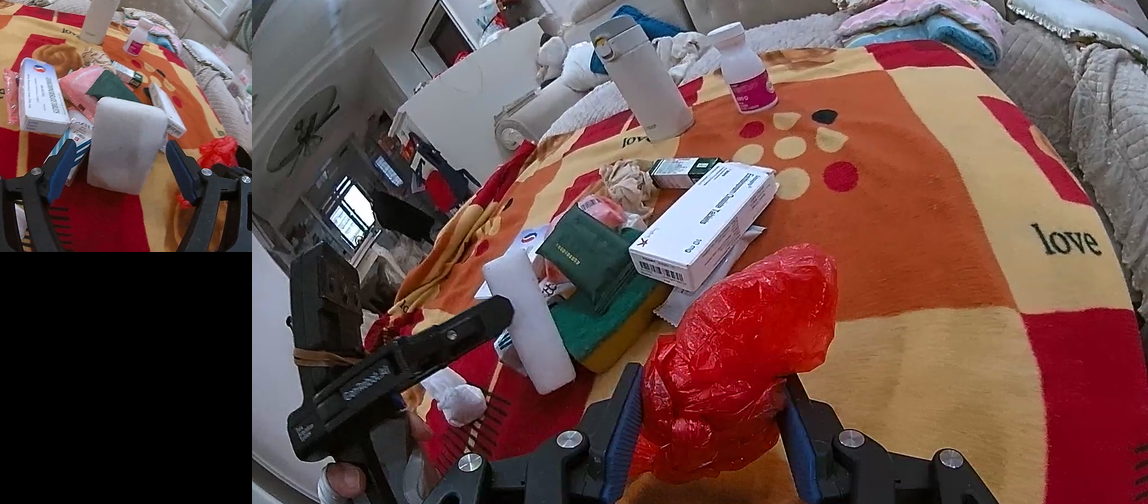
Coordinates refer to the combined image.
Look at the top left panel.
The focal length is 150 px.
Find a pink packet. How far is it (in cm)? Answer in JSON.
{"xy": [77, 85], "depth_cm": 16.9}
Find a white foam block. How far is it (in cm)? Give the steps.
Pixel: (127, 143)
Opposite edges: (91, 140), (158, 152)
Size in the image = sqrt((158 - 91)**2 + (152 - 140)**2) = 68 px
True size ~ 5.6 cm
Distance = focal length * true size / size in the image = 150 * 5.6 / 68 = 12.4 cm
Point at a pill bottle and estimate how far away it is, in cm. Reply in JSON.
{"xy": [136, 37], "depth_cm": 36.2}
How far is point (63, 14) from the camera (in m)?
0.41
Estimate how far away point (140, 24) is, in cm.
34.2
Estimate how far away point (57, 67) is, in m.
0.24
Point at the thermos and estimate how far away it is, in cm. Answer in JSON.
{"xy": [99, 12], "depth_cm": 28.7}
